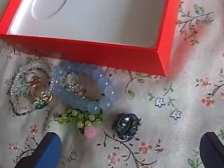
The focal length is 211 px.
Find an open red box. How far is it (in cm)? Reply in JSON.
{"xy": [101, 53], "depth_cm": 16.9}
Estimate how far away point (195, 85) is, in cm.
18.4
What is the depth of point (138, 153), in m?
0.18
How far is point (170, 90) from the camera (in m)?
0.18
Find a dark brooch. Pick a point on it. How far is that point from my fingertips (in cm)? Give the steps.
Where the fingertips would meet: at (134, 137), depth ≈ 12.9 cm
Dark brooch: at (126, 122), depth ≈ 17.6 cm
Ahead = object depth - fingertip depth = 17.6 - 12.9 = 4.7 cm
Right of the fingertips ≈ -0.6 cm
Down from the fingertips ≈ 0.0 cm
Straight-line distance = sqrt(ahead^2 + right^2 + down^2) = sqrt(4.7^2 + (-0.6)^2 + 0.0^2) = 4.7 cm
